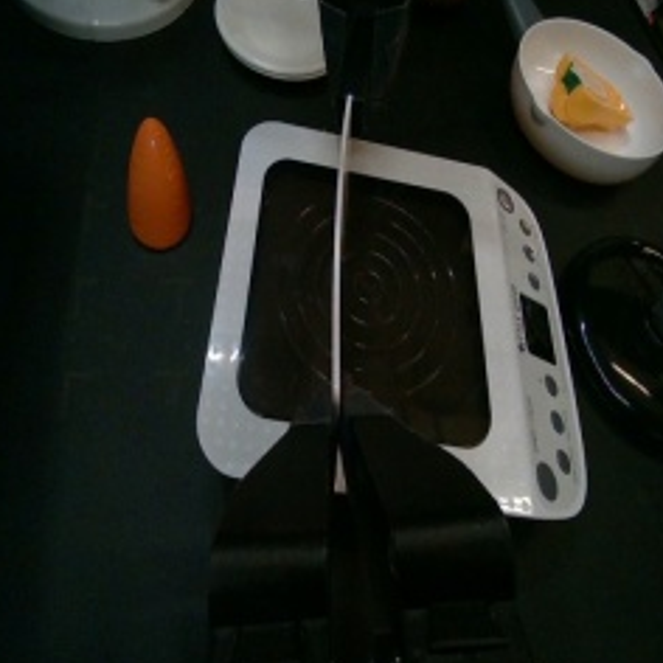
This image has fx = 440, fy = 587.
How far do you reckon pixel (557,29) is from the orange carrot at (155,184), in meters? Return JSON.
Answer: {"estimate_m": 0.303}
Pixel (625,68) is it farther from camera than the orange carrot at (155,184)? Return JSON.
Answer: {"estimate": true}
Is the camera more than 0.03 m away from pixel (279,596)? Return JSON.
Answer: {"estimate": true}
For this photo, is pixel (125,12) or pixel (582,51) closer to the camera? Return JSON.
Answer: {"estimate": "pixel (125,12)"}
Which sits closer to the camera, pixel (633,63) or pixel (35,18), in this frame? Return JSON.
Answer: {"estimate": "pixel (35,18)"}
